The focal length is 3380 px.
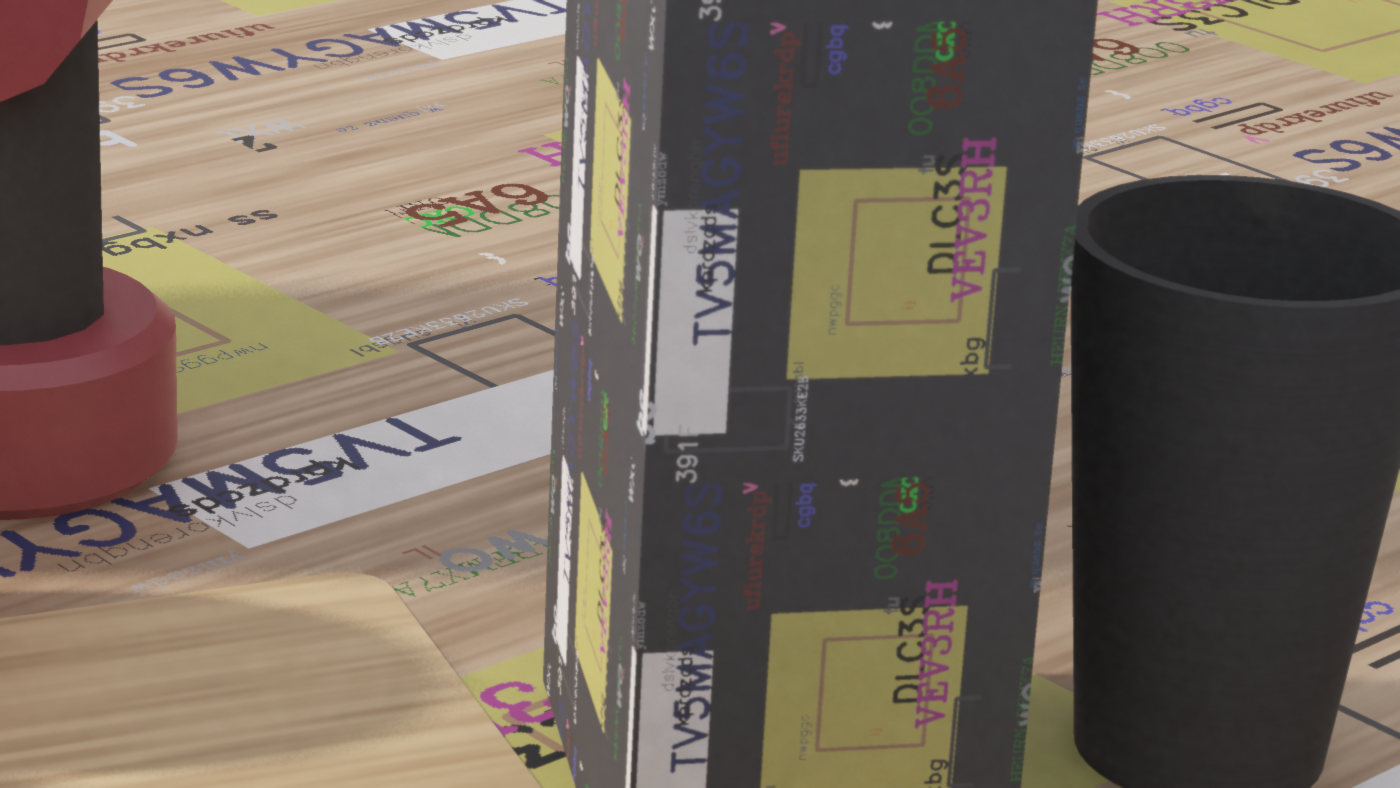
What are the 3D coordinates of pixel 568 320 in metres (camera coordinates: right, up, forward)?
(-0.024, 0.013, 0.606)

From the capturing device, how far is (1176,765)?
2.022 feet

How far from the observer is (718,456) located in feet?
1.753

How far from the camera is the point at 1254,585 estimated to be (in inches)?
23.48

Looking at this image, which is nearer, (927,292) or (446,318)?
(927,292)

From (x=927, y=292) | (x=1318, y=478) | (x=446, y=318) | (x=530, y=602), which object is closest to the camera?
(x=927, y=292)

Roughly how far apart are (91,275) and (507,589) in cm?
11.3

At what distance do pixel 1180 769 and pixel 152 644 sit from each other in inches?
7.86

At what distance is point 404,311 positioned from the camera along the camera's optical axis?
826 mm

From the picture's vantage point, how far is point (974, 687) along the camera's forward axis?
1.837 feet

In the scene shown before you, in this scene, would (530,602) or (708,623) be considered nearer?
(708,623)

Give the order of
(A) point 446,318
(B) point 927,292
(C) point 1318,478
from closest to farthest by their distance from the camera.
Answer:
(B) point 927,292 → (C) point 1318,478 → (A) point 446,318

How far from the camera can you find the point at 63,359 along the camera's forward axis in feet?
2.290

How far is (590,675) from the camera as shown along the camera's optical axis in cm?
59.2

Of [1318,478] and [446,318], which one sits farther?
[446,318]

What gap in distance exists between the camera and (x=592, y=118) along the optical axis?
573mm

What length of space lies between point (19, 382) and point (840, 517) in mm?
222

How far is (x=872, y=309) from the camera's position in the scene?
529 mm

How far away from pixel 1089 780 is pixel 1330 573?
62 mm

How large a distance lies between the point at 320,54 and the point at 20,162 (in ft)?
1.083

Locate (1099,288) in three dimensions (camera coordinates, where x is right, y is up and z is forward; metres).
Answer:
(0.070, 0.018, 0.589)

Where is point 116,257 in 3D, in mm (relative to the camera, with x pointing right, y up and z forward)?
(-147, 34, 850)

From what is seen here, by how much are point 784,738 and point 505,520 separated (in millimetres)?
174
